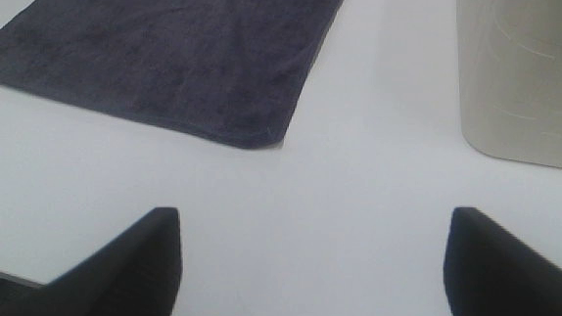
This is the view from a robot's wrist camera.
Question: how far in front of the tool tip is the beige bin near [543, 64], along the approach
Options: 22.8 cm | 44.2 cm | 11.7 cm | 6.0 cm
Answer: 22.8 cm

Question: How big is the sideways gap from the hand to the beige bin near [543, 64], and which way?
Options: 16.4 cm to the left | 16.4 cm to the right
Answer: 16.4 cm to the right

